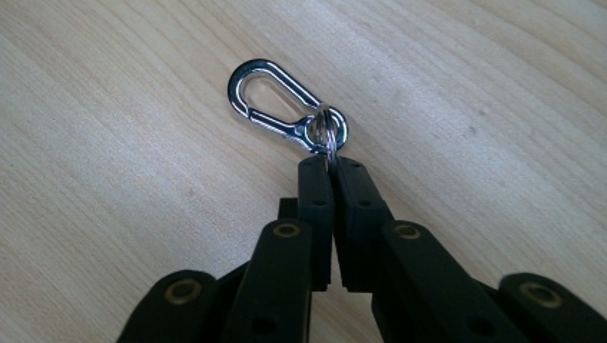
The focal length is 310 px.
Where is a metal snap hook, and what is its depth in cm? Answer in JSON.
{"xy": [299, 132], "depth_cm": 10.8}
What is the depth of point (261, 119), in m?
0.117
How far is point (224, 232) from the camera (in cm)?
11.8
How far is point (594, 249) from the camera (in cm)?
11.3
